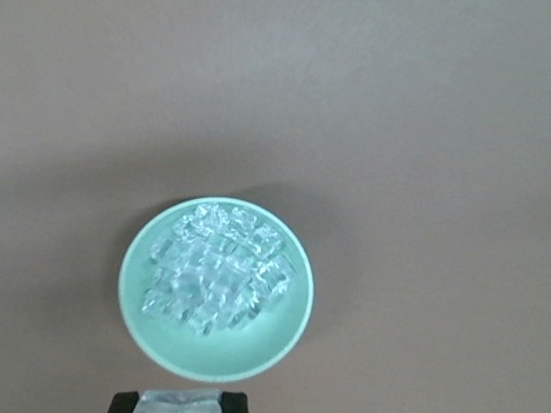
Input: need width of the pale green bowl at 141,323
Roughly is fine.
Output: The span of the pale green bowl at 141,323 from edge to edge is 14 cm.
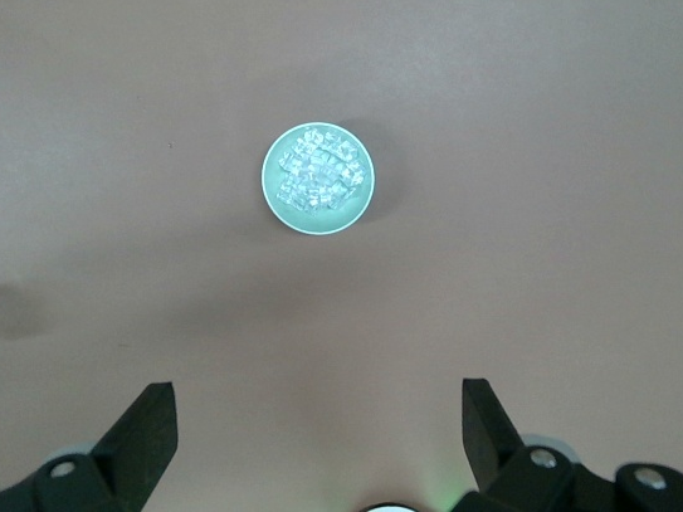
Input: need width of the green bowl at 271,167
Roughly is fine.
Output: The span of the green bowl at 271,167 from edge to edge is 14 cm.
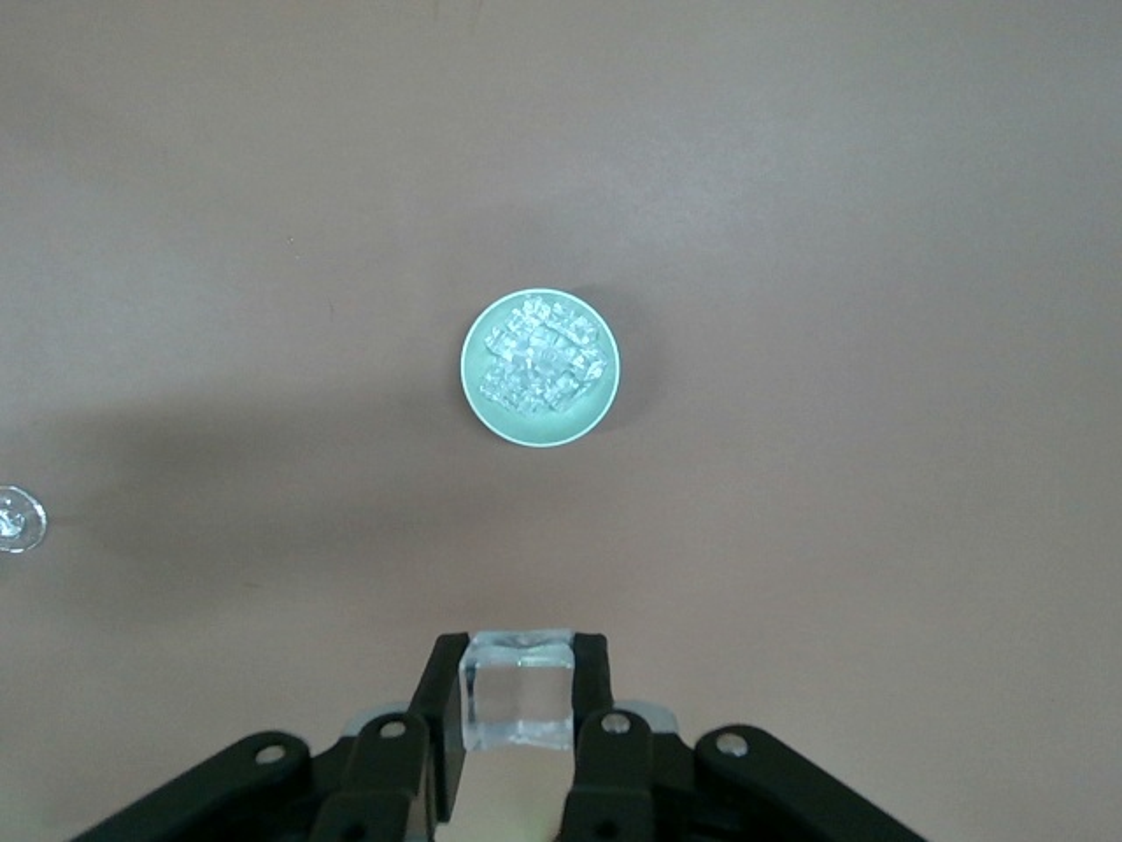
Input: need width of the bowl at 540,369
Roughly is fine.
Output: The span of the bowl at 540,369 from edge to edge is 14 cm.
